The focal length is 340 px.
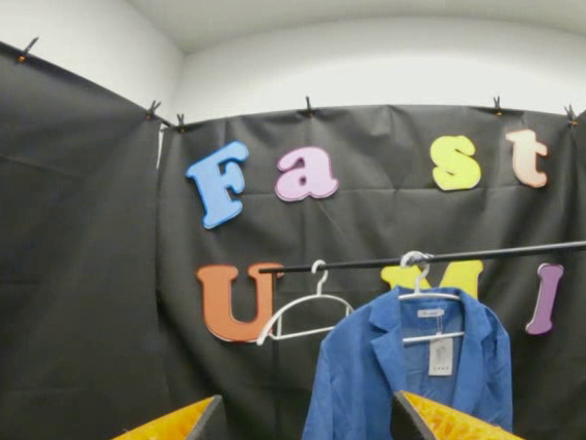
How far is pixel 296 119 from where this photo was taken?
1.17m

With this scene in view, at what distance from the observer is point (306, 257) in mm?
1025

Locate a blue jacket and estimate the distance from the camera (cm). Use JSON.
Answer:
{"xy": [382, 392], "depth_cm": 47.7}

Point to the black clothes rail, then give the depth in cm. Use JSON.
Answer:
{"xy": [478, 253], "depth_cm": 47.9}

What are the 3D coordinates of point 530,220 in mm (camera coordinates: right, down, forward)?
(784, -24, 900)

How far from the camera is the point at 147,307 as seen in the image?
949 millimetres

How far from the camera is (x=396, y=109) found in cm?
111.4

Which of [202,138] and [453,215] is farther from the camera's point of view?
[202,138]

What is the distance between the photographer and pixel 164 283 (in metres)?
1.03

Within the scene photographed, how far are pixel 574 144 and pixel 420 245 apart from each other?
76.7cm

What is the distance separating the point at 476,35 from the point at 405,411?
218.5 centimetres

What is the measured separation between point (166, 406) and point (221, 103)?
167.6 cm

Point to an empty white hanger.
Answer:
(304, 311)

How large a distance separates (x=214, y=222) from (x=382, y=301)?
0.71 meters

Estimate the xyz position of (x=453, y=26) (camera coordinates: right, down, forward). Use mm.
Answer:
(948, -1405, 1544)

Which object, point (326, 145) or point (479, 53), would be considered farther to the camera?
point (479, 53)

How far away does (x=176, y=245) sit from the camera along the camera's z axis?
1070 mm

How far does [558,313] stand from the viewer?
0.78 meters

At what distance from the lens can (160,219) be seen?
1.09 meters

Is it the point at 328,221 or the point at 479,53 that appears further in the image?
the point at 479,53

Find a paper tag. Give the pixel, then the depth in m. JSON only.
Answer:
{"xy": [441, 356], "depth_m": 0.517}
